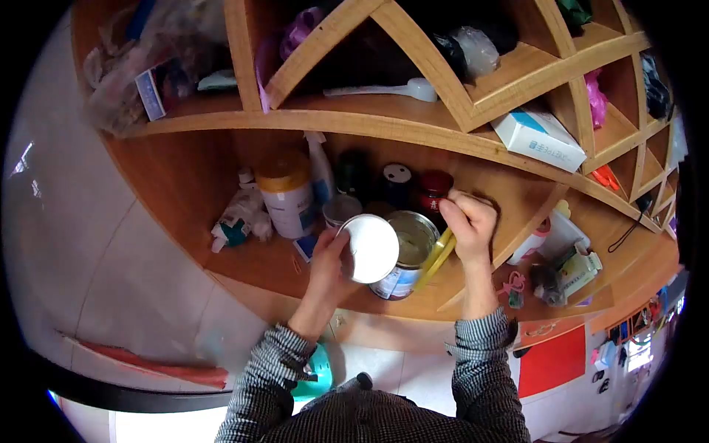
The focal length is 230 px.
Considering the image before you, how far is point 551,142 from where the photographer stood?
0.118 m

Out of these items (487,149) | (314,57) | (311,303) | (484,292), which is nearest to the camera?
(314,57)

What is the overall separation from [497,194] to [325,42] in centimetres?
31.8

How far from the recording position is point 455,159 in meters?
0.504

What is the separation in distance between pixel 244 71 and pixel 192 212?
522 millimetres

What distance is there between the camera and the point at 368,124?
0.553ft

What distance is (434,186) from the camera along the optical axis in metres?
0.527

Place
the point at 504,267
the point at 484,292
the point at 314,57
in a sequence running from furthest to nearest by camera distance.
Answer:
the point at 504,267 → the point at 484,292 → the point at 314,57

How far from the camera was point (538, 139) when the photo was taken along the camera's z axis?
0.121m

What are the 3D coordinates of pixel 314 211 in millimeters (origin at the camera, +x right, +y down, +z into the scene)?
(-87, -5, 601)

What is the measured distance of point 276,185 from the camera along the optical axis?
1.619ft

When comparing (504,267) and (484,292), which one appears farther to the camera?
(504,267)

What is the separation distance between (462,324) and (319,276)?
9.42 inches

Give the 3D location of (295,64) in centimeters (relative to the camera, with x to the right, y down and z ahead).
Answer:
(-3.7, -10.8, 13.6)

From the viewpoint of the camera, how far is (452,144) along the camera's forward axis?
0.162 m

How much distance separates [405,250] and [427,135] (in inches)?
15.94

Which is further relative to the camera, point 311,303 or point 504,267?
point 504,267

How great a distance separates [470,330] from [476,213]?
0.187 m

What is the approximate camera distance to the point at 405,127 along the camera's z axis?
16.3 cm

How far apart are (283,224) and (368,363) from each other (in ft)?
3.484

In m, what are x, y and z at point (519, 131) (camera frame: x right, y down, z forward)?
(0.125, -0.059, 0.122)

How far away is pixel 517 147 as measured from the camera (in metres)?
0.132

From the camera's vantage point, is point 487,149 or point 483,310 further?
point 483,310
